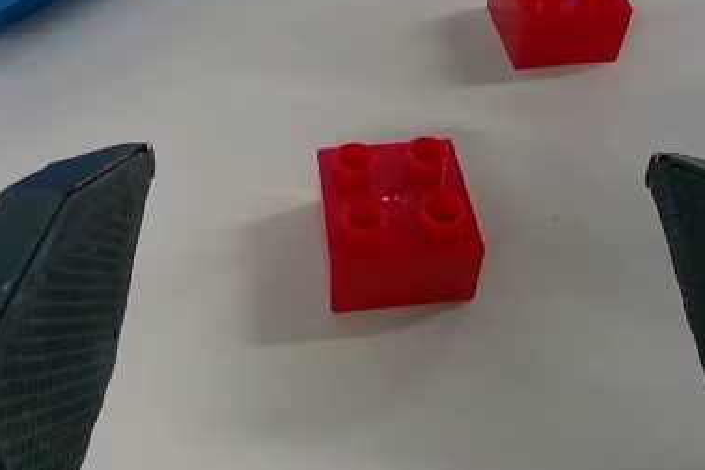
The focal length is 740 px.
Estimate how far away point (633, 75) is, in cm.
21.4
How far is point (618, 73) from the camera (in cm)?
21.4
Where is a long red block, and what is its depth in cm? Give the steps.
Position in the image: (401, 228)
Endpoints: (395, 145), (410, 305)
Apparent span = √((410 - 395)² + (305 - 145)²) = 161 px
True span ≈ 3.6 cm
Depth = focal length · true span / apparent span = 740 · 3.6 / 161 = 16.5 cm
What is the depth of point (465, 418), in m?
0.141
